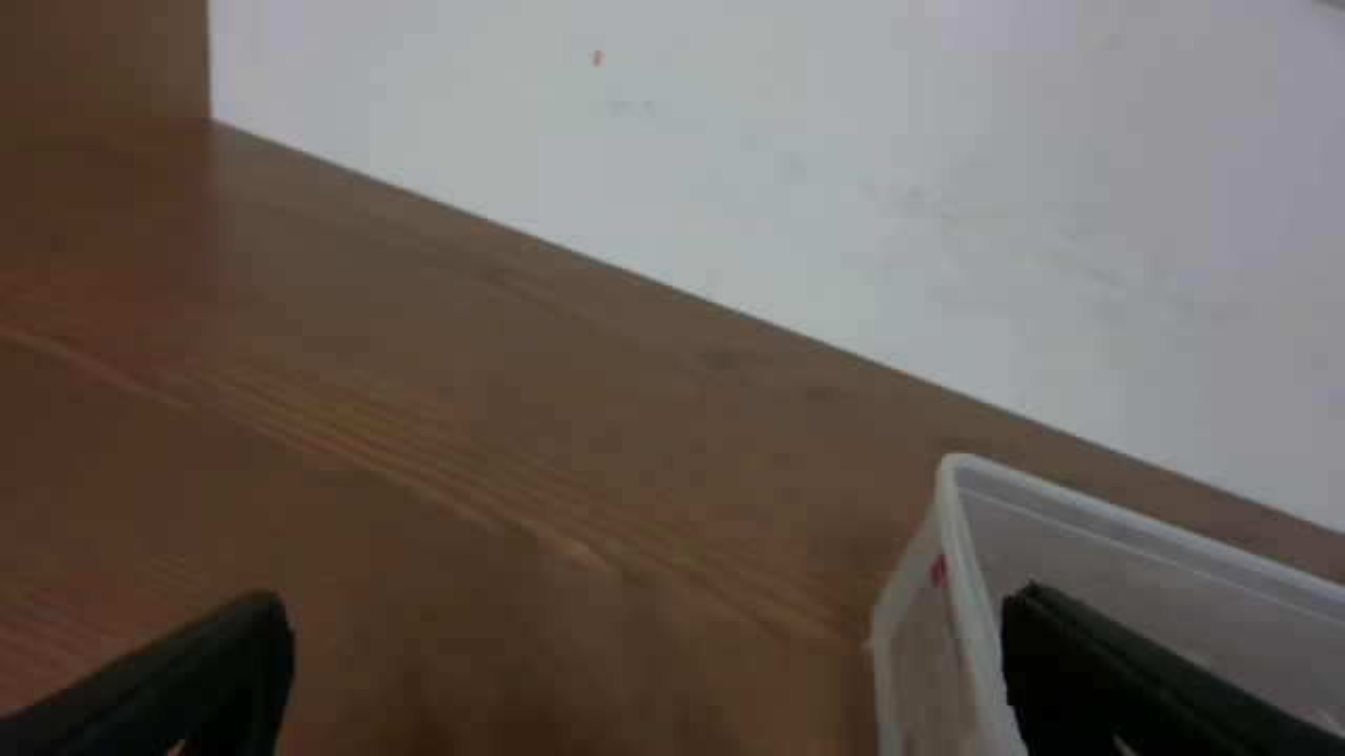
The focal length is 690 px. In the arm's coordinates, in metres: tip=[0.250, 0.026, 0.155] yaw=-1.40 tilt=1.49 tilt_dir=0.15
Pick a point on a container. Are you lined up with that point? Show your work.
Container: pixel (1234, 610)
Where the gripper would land if it went straight down: below the image
Offset right in the image ≈ 0.315 m
Offset up in the image ≈ 0.161 m
Image right, in the arm's axes = (cos(yaw), sin(yaw)) = (cos(-1.40), sin(-1.40)) = (0.170, -0.985)
Image up, in the arm's axes = (-sin(yaw), cos(yaw)) = (0.985, 0.170)
Move = offset right * image right + offset up * image up = 0.315 * (0.170, -0.985) + 0.161 * (0.985, 0.170) = (0.212, -0.283) m
Goal = tip + move = (0.250, 0.026) + (0.212, -0.283) = (0.462, -0.257) m
Distance to move = sqrt(0.212^2 + (-0.283)^2) = 0.354 m
Lined up (within 0.02 m)? 0.354 >= 0.02, so no
